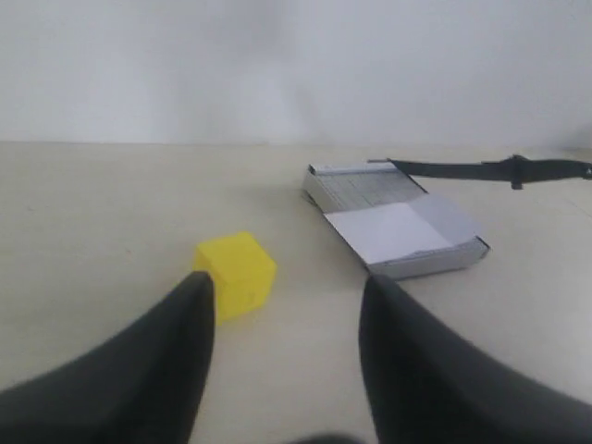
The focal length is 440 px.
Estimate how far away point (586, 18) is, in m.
0.933
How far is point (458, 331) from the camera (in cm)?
52.3
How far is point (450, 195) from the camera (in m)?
0.802
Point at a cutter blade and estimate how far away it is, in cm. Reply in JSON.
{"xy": [462, 168], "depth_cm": 65.3}
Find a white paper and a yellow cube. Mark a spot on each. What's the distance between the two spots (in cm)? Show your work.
White paper: at (393, 232), depth ≈ 59.5 cm
Yellow cube: at (238, 270), depth ≈ 43.4 cm
Offset across the image ≈ 19.1 cm
Depth offset = 59.5 − 43.4 = 16.1 cm
Straight-line distance = √(offset across the image² + depth offset²) = √(19.1² + 16.1²) = 25.0 cm
